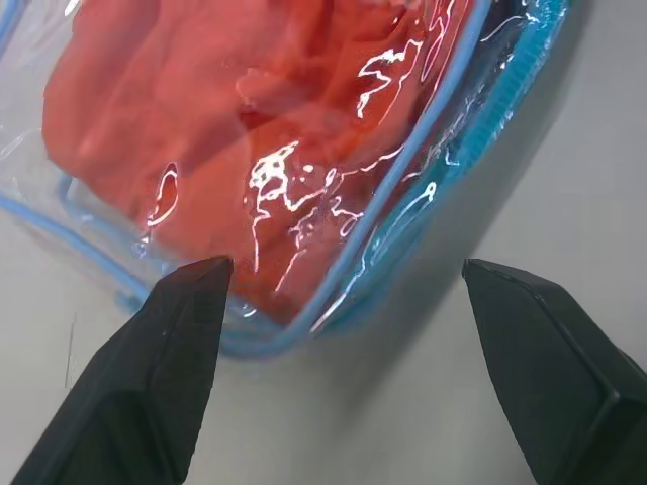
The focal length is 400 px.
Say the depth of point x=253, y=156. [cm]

The range from the camera to point x=253, y=156 is 12cm.

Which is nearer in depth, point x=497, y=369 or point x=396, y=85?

Comparing point x=497, y=369 with point x=396, y=85, the nearer to the camera is point x=497, y=369.

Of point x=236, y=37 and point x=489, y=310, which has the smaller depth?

In the depth comparison of point x=236, y=37 and point x=489, y=310, the closer one is point x=489, y=310.

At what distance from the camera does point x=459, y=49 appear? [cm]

Along the camera's viewing axis, point x=459, y=49 is 10cm out.

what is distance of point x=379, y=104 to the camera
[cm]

The distance between the lens and point x=379, y=104 is 11cm.

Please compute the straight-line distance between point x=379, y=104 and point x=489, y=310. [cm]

Straight-line distance, point x=379, y=104 to point x=489, y=310: 6cm.

